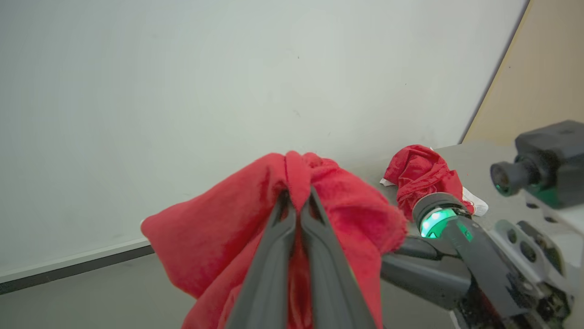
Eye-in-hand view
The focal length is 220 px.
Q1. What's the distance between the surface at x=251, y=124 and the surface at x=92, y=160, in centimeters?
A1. It comes to 39.2 centimeters.

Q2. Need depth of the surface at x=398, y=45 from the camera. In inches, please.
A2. Roughly 31.4 inches.

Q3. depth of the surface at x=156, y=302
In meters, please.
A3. 0.562 meters.

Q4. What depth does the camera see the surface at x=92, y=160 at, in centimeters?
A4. 48.7 centimeters.

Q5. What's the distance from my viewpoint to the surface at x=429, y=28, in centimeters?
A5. Depth: 82.9 centimeters.

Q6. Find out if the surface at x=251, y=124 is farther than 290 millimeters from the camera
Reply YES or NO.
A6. YES

